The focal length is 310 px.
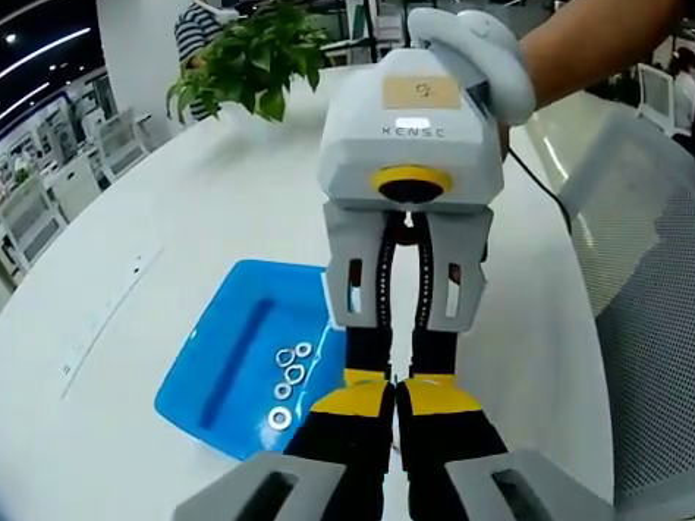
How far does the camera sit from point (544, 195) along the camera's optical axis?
0.371 m

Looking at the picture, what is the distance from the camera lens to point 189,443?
21.1 cm

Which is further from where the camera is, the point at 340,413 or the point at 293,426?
the point at 293,426

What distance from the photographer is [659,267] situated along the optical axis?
19.8 centimetres

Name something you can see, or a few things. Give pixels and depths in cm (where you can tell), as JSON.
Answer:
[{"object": "container", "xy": [228, 373], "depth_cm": 25.8}, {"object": "grey mesh chair", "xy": [681, 329]}]

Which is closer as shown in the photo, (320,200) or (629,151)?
(629,151)

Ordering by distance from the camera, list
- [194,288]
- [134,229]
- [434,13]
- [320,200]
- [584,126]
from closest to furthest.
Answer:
1. [434,13]
2. [194,288]
3. [320,200]
4. [134,229]
5. [584,126]

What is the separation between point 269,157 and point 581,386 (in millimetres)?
647

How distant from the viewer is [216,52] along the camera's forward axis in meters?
0.533

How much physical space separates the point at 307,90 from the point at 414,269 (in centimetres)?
112.9

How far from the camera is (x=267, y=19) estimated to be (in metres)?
0.535

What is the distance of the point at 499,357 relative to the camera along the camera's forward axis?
0.226 meters

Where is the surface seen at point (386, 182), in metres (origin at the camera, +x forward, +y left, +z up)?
(0.099, -0.012, 0.025)

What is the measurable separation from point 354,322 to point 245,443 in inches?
6.10

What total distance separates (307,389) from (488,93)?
9.31 inches

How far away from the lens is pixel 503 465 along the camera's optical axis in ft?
0.164

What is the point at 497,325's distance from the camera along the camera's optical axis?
248mm

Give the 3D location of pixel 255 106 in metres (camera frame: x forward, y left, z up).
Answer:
(0.582, 0.205, 0.320)
